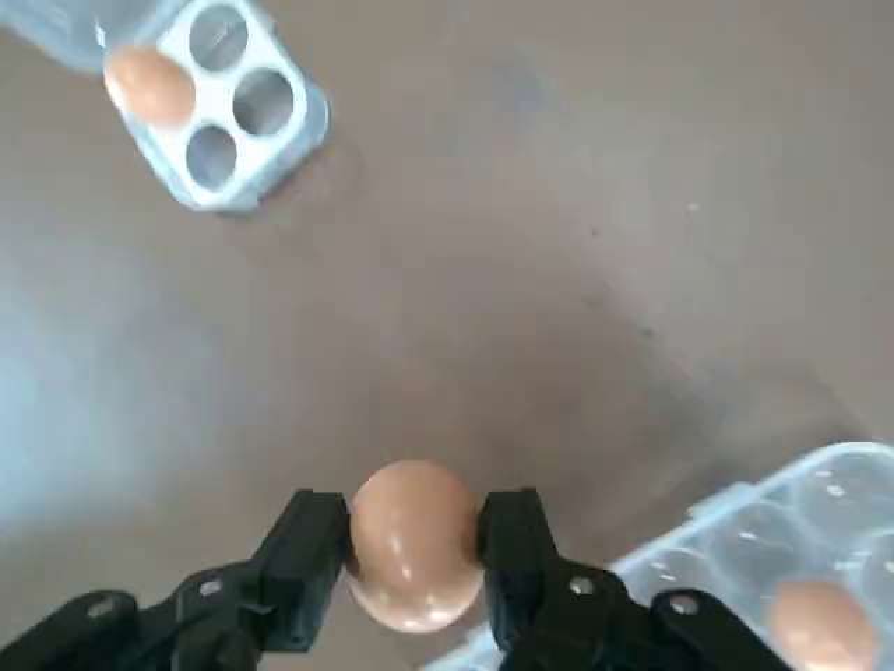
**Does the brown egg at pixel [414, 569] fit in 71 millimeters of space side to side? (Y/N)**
Y

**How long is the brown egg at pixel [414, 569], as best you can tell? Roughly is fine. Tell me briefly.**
around 40 millimeters

